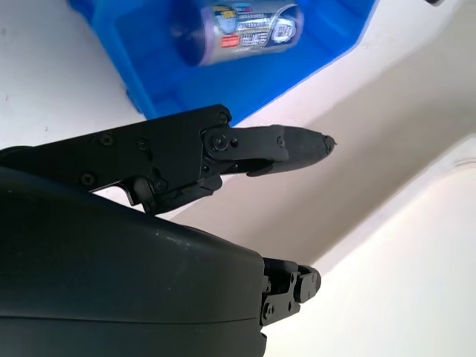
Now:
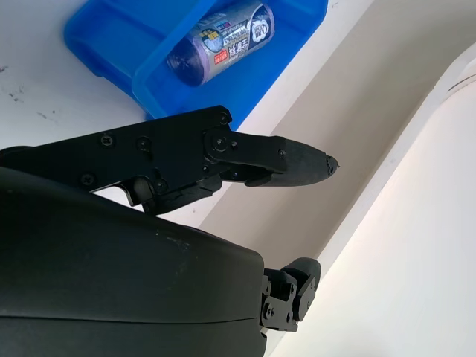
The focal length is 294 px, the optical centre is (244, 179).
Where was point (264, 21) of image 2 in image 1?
[292, 23]
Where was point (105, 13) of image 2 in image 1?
out of view
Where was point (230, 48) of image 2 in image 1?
[245, 36]
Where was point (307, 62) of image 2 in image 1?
[325, 92]
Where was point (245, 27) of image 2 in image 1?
[268, 20]
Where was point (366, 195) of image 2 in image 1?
[343, 244]
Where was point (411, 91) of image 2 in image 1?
[418, 154]
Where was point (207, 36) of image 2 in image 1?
[222, 13]
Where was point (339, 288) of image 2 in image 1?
[287, 332]
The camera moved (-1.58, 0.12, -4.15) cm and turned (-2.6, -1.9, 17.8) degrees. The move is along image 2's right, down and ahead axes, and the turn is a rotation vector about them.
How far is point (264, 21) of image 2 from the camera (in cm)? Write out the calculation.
Same point in image 1: (292, 23)
Lens distortion: small
Corrected for the turn = (292, 23) rotated by (2.6, 1.9, -17.8) degrees = (250, -4)
Parallax in y = -4 - 21 = -25 px
Pixels from centre = -4 - 179 = -183 px
Depth = (focal length × move down - pixels from centre × move ahead) / parallax = (294 × 0.12 - (-183) × (-4.15)) / (-25) = (35.28 - 759.45) / (-25) = -724.17 / (-25) = 29.0 cm
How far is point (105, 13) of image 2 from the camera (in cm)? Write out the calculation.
Same point in image 1: out of view, so can't triangulate
Estimated depth ≈ 18.5 cm
